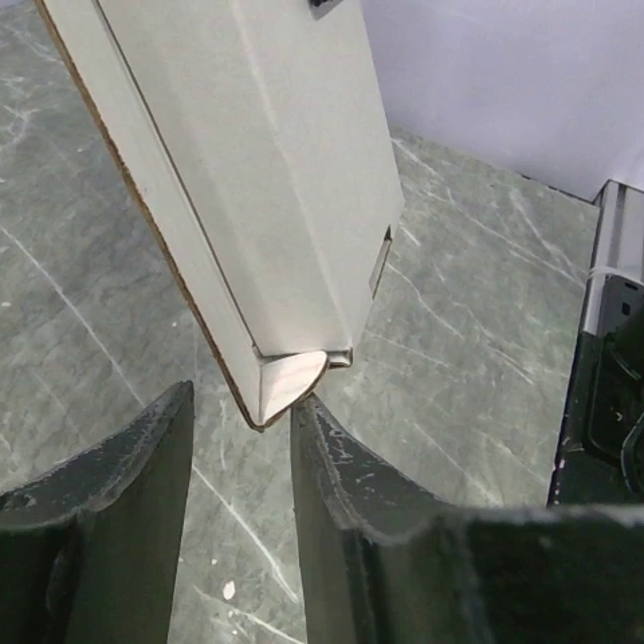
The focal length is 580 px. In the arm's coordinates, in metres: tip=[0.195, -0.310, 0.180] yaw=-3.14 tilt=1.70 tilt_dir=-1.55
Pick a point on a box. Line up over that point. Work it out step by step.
Box: pixel (230, 83)
Spot straight below the gripper: (241, 393)
Offset right in the image ≈ -0.012 m
Offset up in the image ≈ 0.009 m
Image right, in the arm's axes = (cos(yaw), sin(yaw)) = (cos(-3.14), sin(-3.14)) = (-1.000, -0.002)
Image up, in the arm's axes = (-sin(yaw), cos(yaw)) = (0.002, -1.000)
Move = offset right × image right + offset up × image up = -0.012 × (-1.000, -0.002) + 0.009 × (0.002, -1.000) = (0.012, -0.009) m
Target = tip + move = (0.195, -0.310) + (0.012, -0.009) = (0.207, -0.319) m
Distance to move = √(0.012² + (-0.009)²) = 0.015 m
Lined up already (within 0.02 m)? 0.015 < 0.02, so yes
